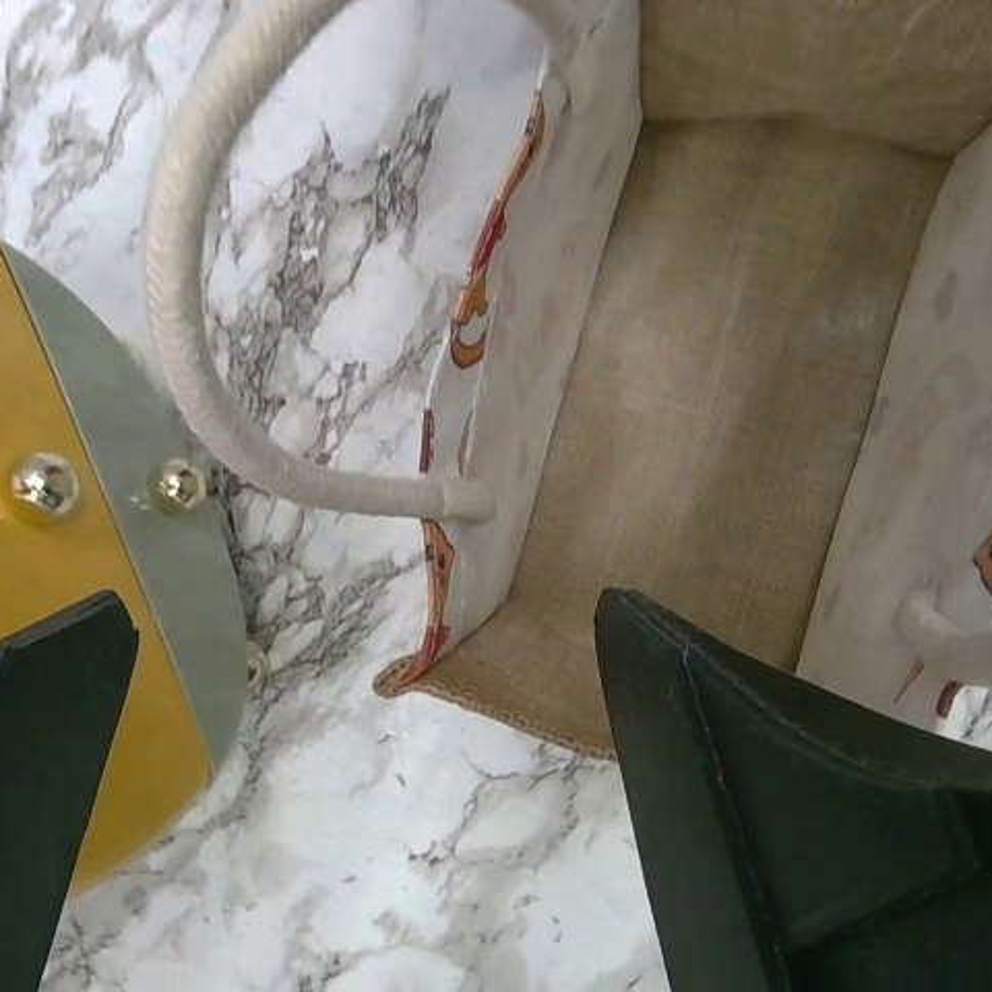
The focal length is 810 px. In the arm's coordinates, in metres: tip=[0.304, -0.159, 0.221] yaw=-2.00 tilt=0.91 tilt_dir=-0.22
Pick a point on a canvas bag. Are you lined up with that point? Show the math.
Canvas bag: at (726, 373)
Going straight down, the gripper lands at: (436, 580)
Gap right in the image ≈ 0.087 m
Gap up in the image ≈ 0.072 m
Image right, in the arm's axes = (cos(yaw), sin(yaw)) = (cos(-2.00), sin(-2.00)) = (-0.416, -0.909)
Image up, in the arm's axes = (-sin(yaw), cos(yaw)) = (0.909, -0.416)
Move = gap right × image right + gap up × image up = 0.087 × (-0.416, -0.909) + 0.072 × (0.909, -0.416) = (0.029, -0.109) m
New position = tip + move = (0.304, -0.159) + (0.029, -0.109) = (0.333, -0.268) m
Length of the move = √(0.029² + (-0.109)²) = 0.113 m
Lined up (within 0.02 m)? 0.113 ≥ 0.02, so no
